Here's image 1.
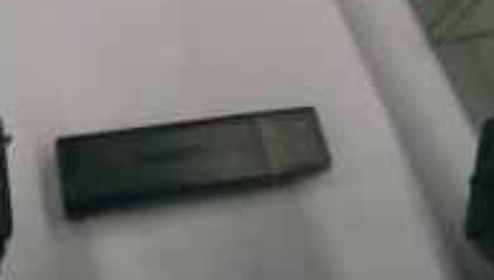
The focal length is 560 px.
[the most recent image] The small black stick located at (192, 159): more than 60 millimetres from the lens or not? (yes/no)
yes
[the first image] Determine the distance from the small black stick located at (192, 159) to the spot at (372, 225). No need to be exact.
46 millimetres
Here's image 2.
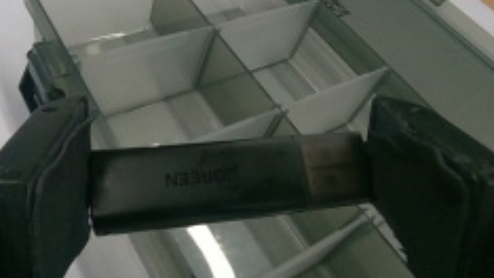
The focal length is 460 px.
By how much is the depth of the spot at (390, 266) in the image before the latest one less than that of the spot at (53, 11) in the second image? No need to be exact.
57 millimetres
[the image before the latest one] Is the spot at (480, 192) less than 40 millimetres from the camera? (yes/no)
no
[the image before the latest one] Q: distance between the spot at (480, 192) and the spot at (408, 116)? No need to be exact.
51 millimetres
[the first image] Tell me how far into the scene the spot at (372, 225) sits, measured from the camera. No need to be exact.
134 millimetres
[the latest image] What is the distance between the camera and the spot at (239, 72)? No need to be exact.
187 millimetres
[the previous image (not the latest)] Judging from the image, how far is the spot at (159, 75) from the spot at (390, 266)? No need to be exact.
70 millimetres
